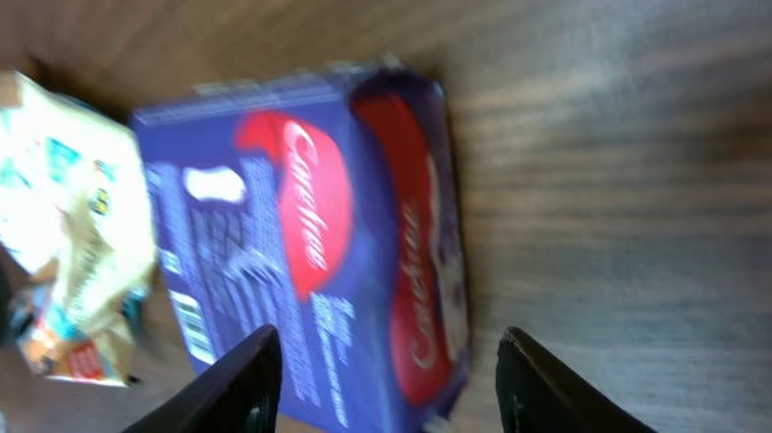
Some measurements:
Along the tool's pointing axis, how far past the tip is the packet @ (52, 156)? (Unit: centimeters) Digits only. 16.6
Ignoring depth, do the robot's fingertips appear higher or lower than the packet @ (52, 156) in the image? lower
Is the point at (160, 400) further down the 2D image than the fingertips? yes
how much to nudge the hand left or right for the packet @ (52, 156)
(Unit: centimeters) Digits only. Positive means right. -20.0
